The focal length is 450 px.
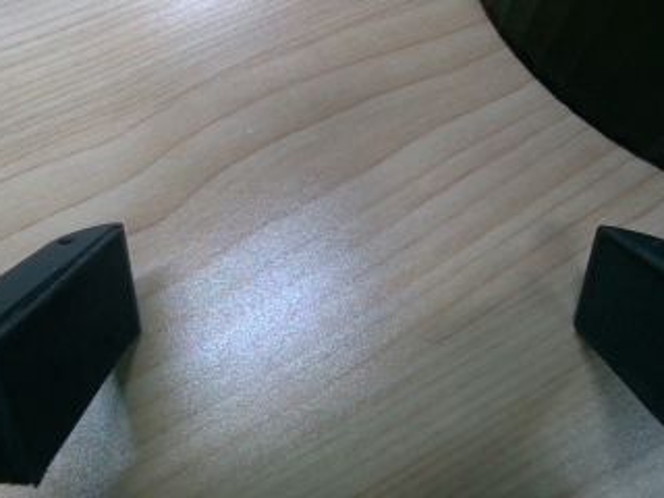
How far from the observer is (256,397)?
0.09 meters

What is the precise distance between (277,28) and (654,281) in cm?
11.2

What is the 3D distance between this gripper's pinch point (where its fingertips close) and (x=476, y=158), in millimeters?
37

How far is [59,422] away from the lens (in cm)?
6.3

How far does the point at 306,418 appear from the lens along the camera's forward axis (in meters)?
0.09

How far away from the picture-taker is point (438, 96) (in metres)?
0.12

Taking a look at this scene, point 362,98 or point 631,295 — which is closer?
point 631,295

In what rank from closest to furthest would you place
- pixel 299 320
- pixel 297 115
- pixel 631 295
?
pixel 631 295 < pixel 299 320 < pixel 297 115

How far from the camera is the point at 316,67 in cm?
12.4

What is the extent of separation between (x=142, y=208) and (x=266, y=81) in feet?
0.16

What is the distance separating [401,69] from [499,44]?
31mm

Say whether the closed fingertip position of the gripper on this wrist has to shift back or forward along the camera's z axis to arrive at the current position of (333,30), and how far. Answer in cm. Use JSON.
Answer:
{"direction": "forward", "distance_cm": 1.8}

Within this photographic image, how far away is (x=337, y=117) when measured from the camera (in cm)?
11.7

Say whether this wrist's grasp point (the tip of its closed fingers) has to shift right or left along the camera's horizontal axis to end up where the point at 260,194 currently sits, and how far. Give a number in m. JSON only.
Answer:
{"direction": "left", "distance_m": 0.026}

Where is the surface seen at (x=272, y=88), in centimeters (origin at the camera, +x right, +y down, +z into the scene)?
(-1.6, -4.3, 12.1)

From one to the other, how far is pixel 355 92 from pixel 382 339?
0.07 m

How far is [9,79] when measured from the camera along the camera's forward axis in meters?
0.12

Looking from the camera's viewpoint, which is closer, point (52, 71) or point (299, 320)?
point (299, 320)

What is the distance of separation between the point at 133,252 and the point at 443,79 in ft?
0.30

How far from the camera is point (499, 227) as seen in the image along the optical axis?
106 mm

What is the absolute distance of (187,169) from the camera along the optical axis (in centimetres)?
11.0

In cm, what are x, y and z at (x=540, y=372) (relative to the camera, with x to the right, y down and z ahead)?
(4.3, 2.6, 9.4)

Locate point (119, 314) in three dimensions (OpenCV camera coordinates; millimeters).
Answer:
(-37, 11, 78)

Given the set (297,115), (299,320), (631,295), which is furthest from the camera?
(297,115)

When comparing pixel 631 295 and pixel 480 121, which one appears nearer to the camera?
pixel 631 295

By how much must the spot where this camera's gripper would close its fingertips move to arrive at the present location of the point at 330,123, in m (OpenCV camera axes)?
(-0.009, -0.034, 0.005)

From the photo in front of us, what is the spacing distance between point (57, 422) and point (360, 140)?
87 millimetres
